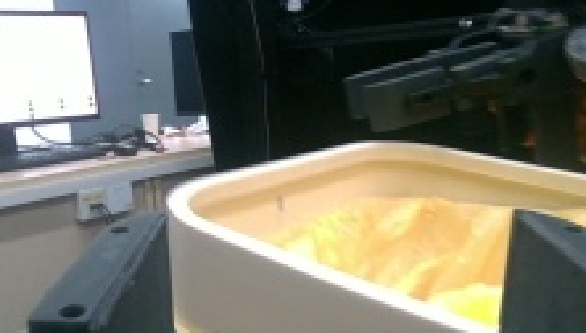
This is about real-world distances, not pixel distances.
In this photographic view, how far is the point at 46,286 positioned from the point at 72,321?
161.4 centimetres

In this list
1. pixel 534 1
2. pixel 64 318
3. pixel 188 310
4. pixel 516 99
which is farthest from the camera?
pixel 534 1

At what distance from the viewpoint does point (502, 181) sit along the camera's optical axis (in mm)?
294

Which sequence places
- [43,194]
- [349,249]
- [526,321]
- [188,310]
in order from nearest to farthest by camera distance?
[526,321], [188,310], [349,249], [43,194]

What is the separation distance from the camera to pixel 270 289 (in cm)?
16.9

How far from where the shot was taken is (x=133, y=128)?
2159 millimetres

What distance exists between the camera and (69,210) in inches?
61.02

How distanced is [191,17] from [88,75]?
0.570m

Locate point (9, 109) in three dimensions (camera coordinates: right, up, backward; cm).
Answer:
(-86.7, 17.2, -174.7)

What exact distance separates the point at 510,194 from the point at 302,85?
1.390m

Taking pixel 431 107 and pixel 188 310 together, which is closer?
pixel 188 310

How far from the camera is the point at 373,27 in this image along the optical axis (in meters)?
1.456

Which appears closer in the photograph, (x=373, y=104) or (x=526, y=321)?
(x=526, y=321)

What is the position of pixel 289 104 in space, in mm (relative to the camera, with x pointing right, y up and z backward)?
(-12, 173, -1657)

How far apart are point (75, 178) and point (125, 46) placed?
3569 mm

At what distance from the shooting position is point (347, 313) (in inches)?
5.94

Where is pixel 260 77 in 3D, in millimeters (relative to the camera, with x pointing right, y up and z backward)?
(-91, 238, -1590)

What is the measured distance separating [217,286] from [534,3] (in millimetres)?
254

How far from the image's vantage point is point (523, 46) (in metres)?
0.295

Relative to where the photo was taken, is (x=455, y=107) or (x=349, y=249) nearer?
(x=349, y=249)

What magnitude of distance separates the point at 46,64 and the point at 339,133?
3.100 feet

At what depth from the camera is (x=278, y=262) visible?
166 mm

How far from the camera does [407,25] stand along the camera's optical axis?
1389mm
